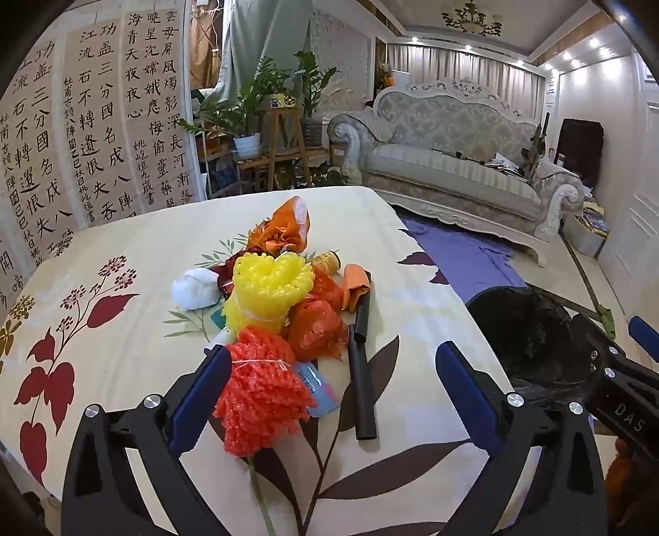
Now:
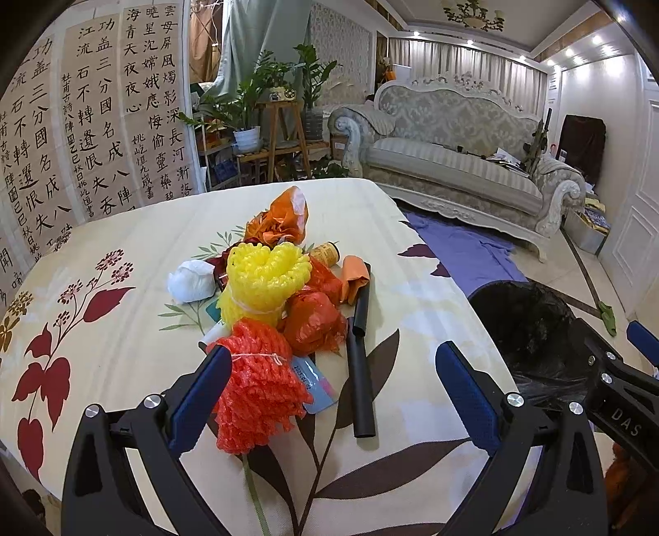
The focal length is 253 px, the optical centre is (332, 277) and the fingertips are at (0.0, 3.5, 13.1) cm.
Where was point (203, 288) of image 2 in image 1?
[207, 295]
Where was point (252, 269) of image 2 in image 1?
[257, 278]
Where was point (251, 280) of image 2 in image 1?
[257, 289]
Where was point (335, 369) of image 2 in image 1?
[337, 374]
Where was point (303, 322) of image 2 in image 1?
[306, 329]
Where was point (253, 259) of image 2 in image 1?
[258, 268]
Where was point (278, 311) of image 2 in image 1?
[281, 319]
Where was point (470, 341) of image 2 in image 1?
[469, 345]
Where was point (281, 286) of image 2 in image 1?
[286, 295]
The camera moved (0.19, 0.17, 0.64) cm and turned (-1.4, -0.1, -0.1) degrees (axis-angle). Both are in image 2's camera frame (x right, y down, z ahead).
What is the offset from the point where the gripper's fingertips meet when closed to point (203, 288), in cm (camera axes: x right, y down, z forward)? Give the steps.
Match in image 1: (207, 295)
Lens distortion: small
With the camera's turn undone = (207, 295) rotated by (1.4, 0.1, 0.1) degrees = (208, 289)
Disparity in x = 208 - 203 = 5 px, too small to triangulate
Estimated depth: about 21.1 cm
Right of the camera: about -11.9 cm
Down from the camera: about 1.0 cm
Offset = (right, down, depth) - fingertips = (-11.9, 1.0, 21.1) - (0.0, 3.5, 13.1) = (-11.9, -2.5, 8.0) cm
Between the fingers? no
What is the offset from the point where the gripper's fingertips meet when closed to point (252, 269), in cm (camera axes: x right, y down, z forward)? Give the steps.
Match in image 1: (257, 278)
Lens distortion: small
With the camera's turn undone = (257, 278) rotated by (1.4, 0.1, 0.1) degrees = (257, 272)
Disparity in x = 257 - 252 = 5 px, too small to triangulate
Estimated depth: about 14.4 cm
Right of the camera: about -4.8 cm
Down from the camera: about -0.5 cm
Offset = (right, down, depth) - fingertips = (-4.8, -0.5, 14.4) - (0.0, 3.5, 13.1) = (-4.8, -4.0, 1.3) cm
Between the fingers? no
